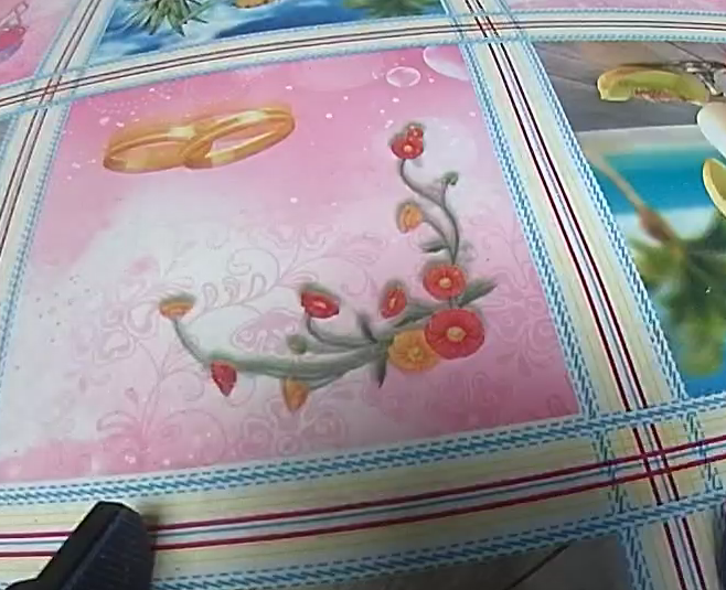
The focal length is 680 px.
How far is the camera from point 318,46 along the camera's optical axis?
0.205 m

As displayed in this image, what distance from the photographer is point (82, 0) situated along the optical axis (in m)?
0.251

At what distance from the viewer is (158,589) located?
0.108 m

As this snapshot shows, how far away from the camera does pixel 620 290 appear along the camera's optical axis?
14.0 centimetres

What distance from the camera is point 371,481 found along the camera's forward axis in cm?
11.8

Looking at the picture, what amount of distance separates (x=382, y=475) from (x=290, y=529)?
1.9 cm

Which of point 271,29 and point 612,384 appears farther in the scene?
point 271,29

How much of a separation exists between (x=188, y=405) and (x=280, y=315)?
2.7 cm

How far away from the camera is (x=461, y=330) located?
13.7cm

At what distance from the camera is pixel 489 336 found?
13.5 cm

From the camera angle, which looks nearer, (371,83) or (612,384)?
(612,384)

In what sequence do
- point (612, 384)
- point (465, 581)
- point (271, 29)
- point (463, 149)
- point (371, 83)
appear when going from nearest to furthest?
point (465, 581) → point (612, 384) → point (463, 149) → point (371, 83) → point (271, 29)

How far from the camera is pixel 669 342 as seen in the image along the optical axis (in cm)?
13.1

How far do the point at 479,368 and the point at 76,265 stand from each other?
0.099 metres

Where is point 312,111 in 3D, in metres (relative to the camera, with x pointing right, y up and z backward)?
(-0.014, 0.051, -0.184)

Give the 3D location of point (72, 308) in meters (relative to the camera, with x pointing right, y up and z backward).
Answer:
(-0.068, -0.003, -0.148)

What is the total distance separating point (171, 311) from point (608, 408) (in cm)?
9.3

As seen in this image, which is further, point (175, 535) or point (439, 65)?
point (439, 65)

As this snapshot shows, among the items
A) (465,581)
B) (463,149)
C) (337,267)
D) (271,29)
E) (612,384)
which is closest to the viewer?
(465,581)

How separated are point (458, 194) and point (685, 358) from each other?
66mm

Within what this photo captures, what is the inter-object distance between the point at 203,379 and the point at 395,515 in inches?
1.88

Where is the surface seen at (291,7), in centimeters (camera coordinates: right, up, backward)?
(-2.7, 10.1, -22.5)

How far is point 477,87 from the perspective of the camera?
0.187m
